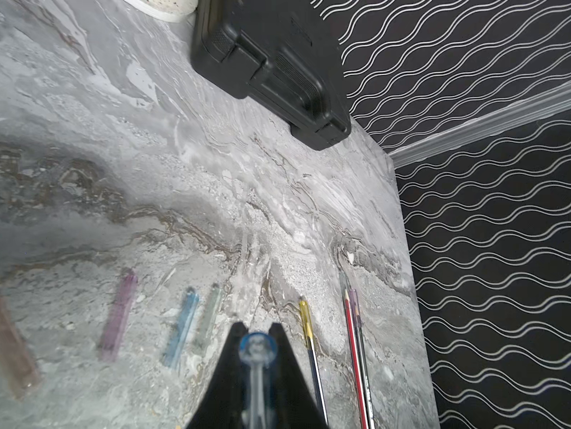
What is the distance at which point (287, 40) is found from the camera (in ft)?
0.871

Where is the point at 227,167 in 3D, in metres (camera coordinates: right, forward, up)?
(-0.062, 0.242, 0.047)

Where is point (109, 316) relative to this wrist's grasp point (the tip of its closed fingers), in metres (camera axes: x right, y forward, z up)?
(-0.100, 0.046, -0.014)

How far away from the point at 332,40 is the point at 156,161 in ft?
1.119

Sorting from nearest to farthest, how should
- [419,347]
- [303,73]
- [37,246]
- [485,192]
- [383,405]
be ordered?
[37,246]
[303,73]
[383,405]
[419,347]
[485,192]

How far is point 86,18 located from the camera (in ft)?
0.538

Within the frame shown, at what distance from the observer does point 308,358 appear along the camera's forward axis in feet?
0.900

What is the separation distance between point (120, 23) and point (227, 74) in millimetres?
98

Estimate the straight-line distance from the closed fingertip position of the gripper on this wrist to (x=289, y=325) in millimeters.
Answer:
178

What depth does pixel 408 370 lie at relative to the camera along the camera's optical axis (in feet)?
1.514

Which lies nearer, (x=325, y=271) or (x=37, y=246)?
(x=37, y=246)

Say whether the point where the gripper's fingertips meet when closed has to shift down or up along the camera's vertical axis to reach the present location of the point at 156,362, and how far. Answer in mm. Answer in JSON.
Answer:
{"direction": "down", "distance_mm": 48}

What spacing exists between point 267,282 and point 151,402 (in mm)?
129

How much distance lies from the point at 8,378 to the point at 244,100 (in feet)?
0.939

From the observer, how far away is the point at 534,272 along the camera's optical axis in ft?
1.702

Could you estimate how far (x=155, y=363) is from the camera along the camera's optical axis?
0.518 ft

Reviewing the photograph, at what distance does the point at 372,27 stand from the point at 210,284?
0.478m

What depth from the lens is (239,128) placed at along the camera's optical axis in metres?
0.268

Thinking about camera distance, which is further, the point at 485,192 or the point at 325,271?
the point at 485,192

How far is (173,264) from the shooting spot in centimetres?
18.0

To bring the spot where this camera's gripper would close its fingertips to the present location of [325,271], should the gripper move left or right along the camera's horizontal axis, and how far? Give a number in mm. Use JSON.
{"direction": "right", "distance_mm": 63}

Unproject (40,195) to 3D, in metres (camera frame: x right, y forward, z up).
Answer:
(-0.146, 0.127, 0.010)

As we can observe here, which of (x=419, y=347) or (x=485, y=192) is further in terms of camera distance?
(x=485, y=192)

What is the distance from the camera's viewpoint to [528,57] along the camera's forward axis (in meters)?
0.487

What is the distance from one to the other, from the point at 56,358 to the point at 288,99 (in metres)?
0.289

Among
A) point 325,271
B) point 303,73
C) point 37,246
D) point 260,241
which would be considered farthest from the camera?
point 325,271

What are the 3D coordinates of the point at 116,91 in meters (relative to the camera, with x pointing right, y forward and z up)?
(-0.133, 0.171, 0.091)
